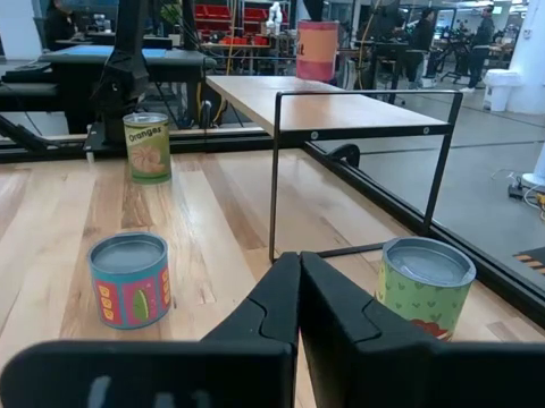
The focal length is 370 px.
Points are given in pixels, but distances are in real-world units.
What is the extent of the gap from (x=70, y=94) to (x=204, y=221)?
0.756 metres

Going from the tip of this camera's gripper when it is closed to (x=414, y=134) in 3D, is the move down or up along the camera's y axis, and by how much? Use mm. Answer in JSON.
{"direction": "up", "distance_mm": 91}

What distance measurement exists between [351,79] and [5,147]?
15.108ft

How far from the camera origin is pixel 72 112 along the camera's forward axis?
1.006 meters

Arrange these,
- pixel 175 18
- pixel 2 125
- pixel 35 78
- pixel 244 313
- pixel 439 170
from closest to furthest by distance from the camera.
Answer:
pixel 244 313 < pixel 439 170 < pixel 2 125 < pixel 35 78 < pixel 175 18

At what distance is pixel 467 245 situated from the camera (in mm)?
430

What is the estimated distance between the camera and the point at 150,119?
0.553m

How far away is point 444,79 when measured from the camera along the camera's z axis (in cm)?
498.8

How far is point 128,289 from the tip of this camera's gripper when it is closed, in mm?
224

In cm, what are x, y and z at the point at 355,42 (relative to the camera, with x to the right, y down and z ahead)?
(100.3, -194.8, 442.8)

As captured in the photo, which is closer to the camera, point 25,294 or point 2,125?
point 25,294

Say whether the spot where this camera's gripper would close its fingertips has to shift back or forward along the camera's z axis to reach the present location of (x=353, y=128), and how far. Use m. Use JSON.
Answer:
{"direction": "forward", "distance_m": 0.248}

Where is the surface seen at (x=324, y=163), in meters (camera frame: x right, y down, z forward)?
(0.098, -0.077, 0.707)

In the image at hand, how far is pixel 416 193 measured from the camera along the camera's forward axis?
2.797 meters

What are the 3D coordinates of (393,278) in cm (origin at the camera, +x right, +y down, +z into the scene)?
(8.7, 5.3, 26.5)

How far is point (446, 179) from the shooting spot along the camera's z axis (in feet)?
10.028

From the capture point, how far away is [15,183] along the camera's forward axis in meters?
0.560

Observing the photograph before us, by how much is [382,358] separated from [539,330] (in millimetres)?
365

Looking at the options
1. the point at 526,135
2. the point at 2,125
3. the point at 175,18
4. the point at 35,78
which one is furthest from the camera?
the point at 526,135

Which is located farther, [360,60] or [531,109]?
[531,109]

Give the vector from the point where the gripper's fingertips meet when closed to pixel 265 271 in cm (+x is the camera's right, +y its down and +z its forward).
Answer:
(-1.6, 5.3, 27.9)

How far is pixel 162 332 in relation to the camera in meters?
0.304

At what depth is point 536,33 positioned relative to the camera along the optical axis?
4623mm

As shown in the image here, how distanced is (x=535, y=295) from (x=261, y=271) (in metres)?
0.263

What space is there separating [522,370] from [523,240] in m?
2.614

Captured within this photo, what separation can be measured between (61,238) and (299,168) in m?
0.409

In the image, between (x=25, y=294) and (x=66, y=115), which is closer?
(x=25, y=294)
